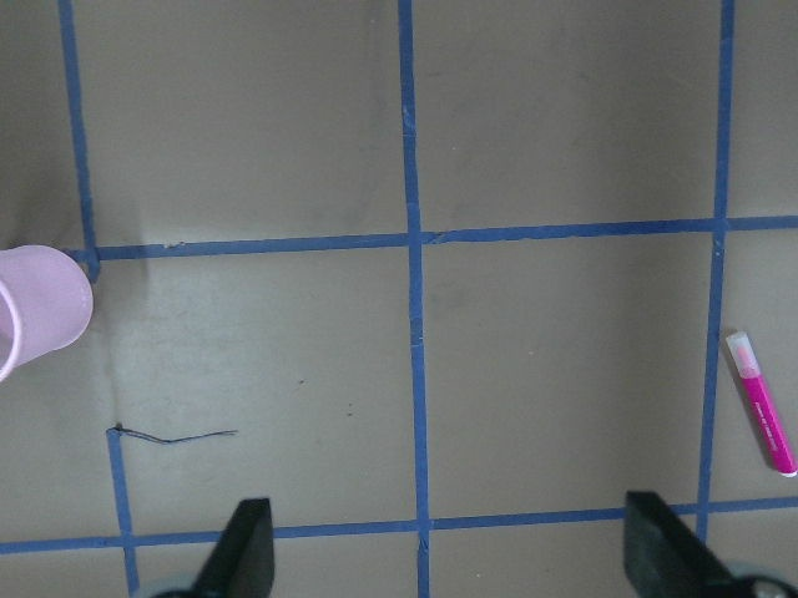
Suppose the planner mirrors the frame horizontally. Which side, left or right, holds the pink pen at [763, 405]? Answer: Left
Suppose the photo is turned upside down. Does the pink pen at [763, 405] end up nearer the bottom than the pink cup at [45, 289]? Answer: No
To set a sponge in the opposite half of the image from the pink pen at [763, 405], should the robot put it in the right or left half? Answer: Left
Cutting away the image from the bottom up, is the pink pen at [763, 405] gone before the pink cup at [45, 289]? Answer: Yes
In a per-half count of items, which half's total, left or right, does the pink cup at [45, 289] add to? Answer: Left
